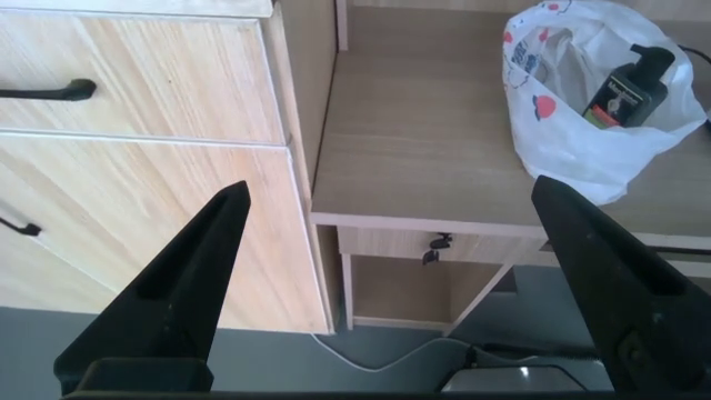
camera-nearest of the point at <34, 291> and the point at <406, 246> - The point at <406, 246>
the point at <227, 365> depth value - 101 cm
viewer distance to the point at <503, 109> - 55 cm
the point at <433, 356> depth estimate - 103 cm
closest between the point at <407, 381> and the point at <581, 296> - The point at <581, 296>
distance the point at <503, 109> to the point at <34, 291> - 114 cm
